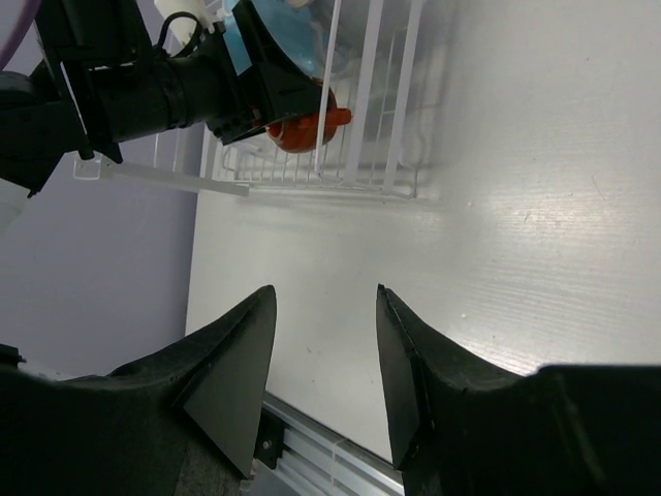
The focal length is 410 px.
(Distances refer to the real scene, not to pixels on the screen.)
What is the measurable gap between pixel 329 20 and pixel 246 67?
0.105m

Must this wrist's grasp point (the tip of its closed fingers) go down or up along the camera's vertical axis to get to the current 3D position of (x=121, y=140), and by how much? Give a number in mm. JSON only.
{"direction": "up", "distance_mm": 104}

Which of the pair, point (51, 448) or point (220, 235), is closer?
point (51, 448)

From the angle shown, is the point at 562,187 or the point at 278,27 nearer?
the point at 562,187

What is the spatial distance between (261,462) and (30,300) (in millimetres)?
474

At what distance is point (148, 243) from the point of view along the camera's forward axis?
31.51 inches

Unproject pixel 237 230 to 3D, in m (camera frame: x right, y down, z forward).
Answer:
(-0.177, -0.026, 0.706)

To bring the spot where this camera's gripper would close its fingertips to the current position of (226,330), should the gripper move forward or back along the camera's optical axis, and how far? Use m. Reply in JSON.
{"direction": "back", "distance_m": 0.050}

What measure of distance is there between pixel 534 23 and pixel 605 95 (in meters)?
0.098

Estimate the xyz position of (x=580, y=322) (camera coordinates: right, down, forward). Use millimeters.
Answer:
(188, 60, 313)

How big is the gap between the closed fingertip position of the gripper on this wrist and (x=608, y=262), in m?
0.259

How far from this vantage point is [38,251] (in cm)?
68.0

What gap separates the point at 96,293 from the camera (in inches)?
29.25

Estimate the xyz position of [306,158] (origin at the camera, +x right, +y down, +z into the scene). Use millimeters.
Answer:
(-46, -124, 578)

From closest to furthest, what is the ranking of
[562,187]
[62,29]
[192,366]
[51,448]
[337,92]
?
[51,448], [192,366], [62,29], [562,187], [337,92]

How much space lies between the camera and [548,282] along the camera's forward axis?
332 mm

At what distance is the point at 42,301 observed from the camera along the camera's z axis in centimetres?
68.8

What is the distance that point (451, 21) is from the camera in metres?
0.418

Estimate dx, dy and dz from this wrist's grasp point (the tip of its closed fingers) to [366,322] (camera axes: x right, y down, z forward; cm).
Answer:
(3.7, 7.1, 32.5)

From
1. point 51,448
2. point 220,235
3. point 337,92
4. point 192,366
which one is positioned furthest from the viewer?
point 220,235

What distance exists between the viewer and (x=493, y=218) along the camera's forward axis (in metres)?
0.371

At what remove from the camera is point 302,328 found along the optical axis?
0.558m

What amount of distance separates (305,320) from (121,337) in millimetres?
442

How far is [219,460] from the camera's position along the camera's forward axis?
8.4cm

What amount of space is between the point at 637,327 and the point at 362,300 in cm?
26.9

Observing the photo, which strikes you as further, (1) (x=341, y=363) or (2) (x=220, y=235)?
(2) (x=220, y=235)

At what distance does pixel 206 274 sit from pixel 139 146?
0.279 meters
